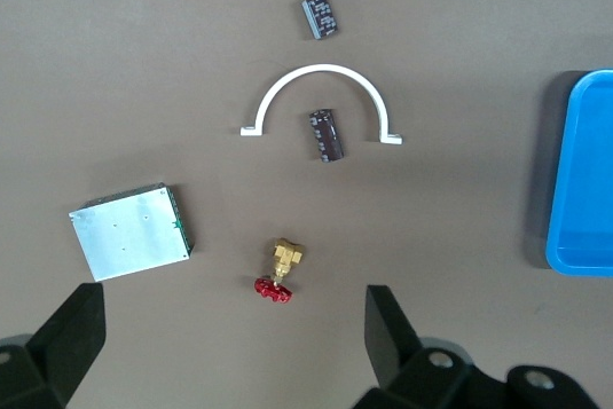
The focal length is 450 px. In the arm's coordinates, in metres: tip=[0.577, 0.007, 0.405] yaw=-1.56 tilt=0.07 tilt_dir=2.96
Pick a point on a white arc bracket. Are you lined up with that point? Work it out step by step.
White arc bracket: at (248, 131)
Where the gripper would land: (259, 139)
Gap right in the image ≈ -0.013 m
Gap up in the image ≈ 0.014 m
Image right, in the arm's axes = (cos(yaw), sin(yaw)) = (cos(-1.56), sin(-1.56)) = (0.011, -1.000)
Image up, in the arm's axes = (-sin(yaw), cos(yaw)) = (1.000, 0.011)
Move = gap right × image right + gap up × image up = -0.013 × (0.011, -1.000) + 0.014 × (1.000, 0.011) = (0.014, 0.013) m
Target = tip + move = (0.577, 0.007) + (0.014, 0.013) = (0.591, 0.020) m
Length of the move = √(0.014² + 0.013²) = 0.019 m
Lined up (within 0.02 m)? 0.019 < 0.02, so yes
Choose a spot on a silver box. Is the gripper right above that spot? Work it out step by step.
Silver box: at (130, 233)
Where the gripper would land: (259, 139)
Gap right in the image ≈ -0.164 m
Gap up in the image ≈ -0.112 m
Image right, in the arm's axes = (cos(yaw), sin(yaw)) = (cos(-1.56), sin(-1.56)) = (0.011, -1.000)
Image up, in the arm's axes = (-sin(yaw), cos(yaw)) = (1.000, 0.011)
Move = gap right × image right + gap up × image up = -0.164 × (0.011, -1.000) + (-0.112) × (1.000, 0.011) = (-0.114, 0.163) m
Target = tip + move = (0.577, 0.007) + (-0.114, 0.163) = (0.463, 0.170) m
Length of the move = √((-0.114)² + 0.163²) = 0.199 m
Lined up (within 0.02 m)? 0.199 ≥ 0.02, so no
